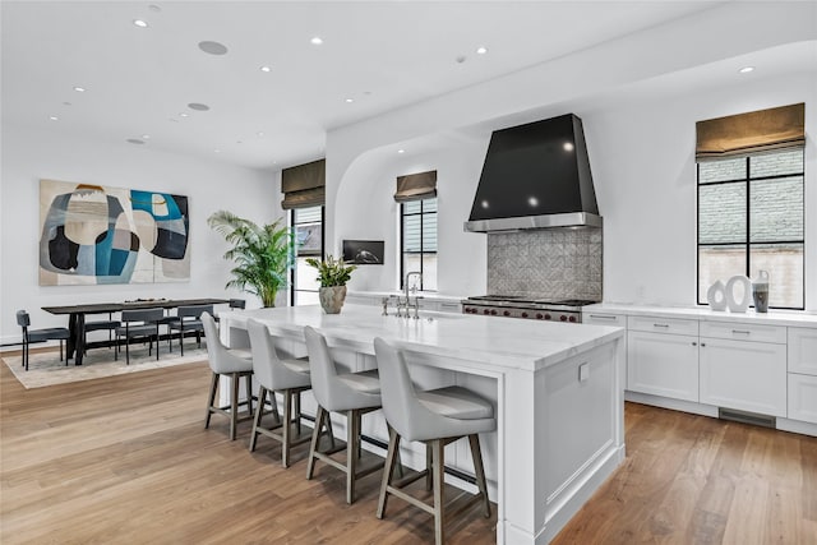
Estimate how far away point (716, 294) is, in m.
4.219
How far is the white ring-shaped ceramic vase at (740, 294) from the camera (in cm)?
410.9
